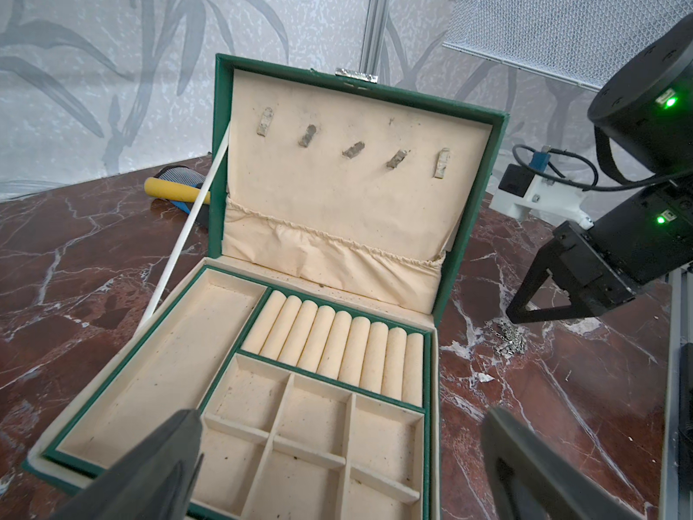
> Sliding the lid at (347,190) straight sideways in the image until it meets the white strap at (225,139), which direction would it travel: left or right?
left
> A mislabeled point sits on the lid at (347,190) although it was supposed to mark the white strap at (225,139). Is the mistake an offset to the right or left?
right
